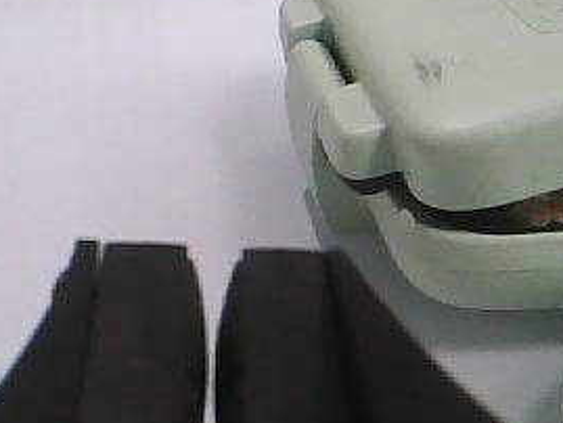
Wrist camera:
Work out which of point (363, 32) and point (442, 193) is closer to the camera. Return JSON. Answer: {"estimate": "point (442, 193)"}
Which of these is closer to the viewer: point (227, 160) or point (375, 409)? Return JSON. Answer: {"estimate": "point (375, 409)"}
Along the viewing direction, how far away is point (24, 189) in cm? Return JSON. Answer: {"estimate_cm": 53.7}
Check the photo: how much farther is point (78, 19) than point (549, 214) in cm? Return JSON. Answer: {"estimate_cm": 37.4}
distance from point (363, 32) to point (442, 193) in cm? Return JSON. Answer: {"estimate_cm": 11.3}
